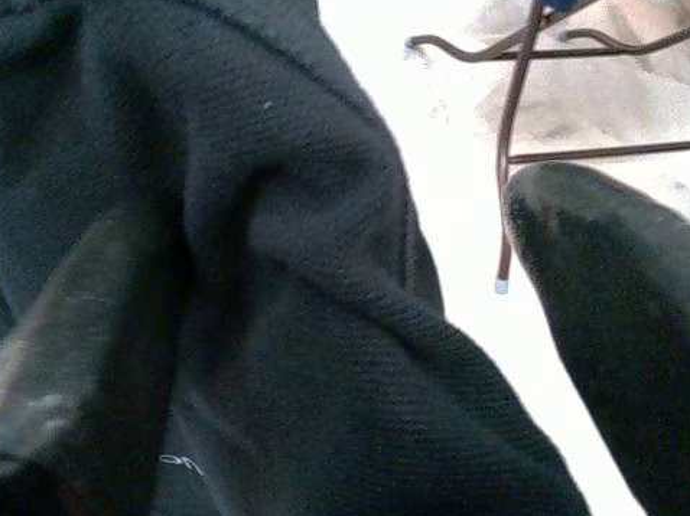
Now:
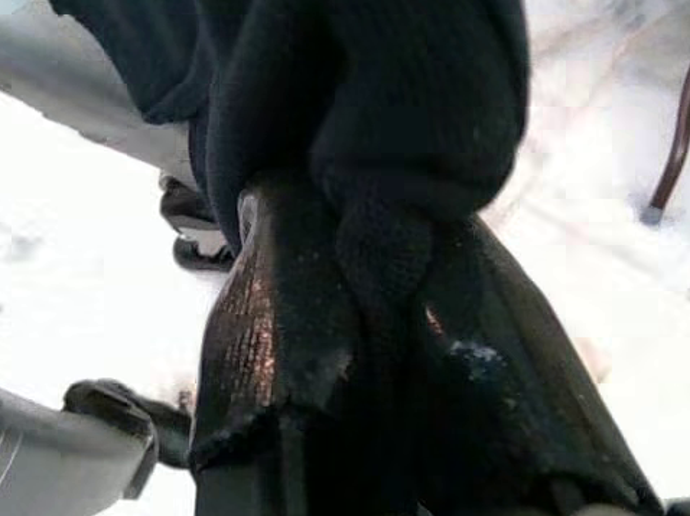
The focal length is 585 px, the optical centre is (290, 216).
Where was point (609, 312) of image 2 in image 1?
hidden
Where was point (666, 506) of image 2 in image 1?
on the gripper
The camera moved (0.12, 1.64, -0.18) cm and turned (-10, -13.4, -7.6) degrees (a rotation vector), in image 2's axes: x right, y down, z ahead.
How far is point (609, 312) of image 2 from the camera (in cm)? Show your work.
In image 1: hidden, so can't triangulate
Depth by eye ≈ 84.6 cm
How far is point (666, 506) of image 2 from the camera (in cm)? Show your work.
In image 1: it moves with the camera, so can't triangulate
Depth by eye ≈ 6.6 cm
